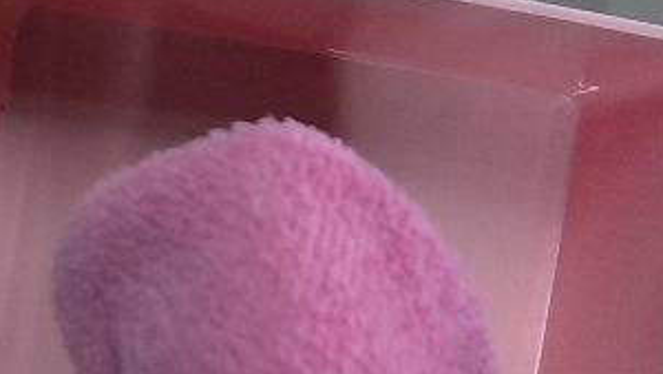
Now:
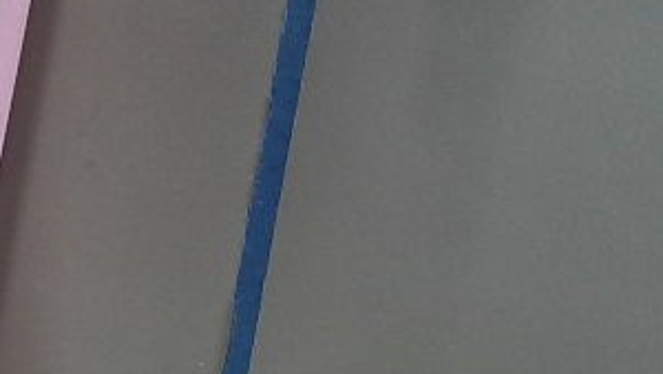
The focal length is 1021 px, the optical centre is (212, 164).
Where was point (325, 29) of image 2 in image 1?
out of view
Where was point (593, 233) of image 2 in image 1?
out of view
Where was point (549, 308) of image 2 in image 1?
out of view
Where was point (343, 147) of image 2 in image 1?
out of view
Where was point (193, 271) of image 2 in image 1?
out of view
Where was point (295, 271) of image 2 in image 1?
out of view
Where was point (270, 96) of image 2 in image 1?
out of view
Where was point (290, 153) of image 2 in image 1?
out of view
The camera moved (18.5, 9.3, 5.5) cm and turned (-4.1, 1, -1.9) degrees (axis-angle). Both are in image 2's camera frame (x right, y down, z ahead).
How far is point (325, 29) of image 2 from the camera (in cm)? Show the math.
In image 1: out of view, so can't triangulate
Depth ≈ 35.6 cm
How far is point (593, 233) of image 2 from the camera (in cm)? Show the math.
In image 1: out of view, so can't triangulate
Depth ≈ 36.4 cm
